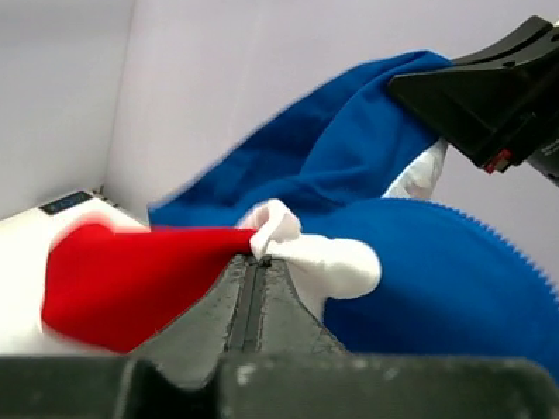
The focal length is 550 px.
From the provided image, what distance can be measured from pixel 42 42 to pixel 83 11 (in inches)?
3.45

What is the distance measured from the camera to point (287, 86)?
2.905 ft

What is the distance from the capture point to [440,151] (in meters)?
0.381

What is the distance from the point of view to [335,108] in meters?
0.377

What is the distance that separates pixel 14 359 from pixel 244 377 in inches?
0.58

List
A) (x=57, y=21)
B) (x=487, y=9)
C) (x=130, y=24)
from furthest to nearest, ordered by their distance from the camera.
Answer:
(x=130, y=24)
(x=57, y=21)
(x=487, y=9)

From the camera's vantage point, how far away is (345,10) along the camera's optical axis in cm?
80.5

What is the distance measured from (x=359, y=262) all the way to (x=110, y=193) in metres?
1.037

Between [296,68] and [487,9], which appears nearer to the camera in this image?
[487,9]

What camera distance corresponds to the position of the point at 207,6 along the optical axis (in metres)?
0.903

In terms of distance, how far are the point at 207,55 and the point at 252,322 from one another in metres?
0.892

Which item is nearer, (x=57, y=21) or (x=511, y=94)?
(x=511, y=94)

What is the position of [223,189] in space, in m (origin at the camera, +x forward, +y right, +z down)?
(0.381, -0.039, -0.014)

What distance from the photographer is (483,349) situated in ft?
0.610

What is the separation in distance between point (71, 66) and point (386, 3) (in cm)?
52.0

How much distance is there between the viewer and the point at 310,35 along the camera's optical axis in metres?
0.842

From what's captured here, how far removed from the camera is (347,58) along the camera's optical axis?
0.828m

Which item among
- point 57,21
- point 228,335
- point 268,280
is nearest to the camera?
point 228,335

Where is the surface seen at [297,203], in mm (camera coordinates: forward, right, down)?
(335, 11, -4)

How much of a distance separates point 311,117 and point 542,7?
48.2cm

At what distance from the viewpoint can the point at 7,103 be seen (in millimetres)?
839

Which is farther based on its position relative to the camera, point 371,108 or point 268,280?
point 371,108

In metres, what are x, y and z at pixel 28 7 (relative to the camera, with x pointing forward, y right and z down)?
(0.793, -0.364, -0.293)
